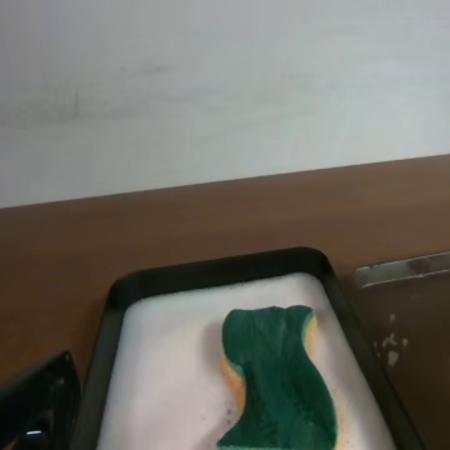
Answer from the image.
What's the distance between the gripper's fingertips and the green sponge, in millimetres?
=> 156
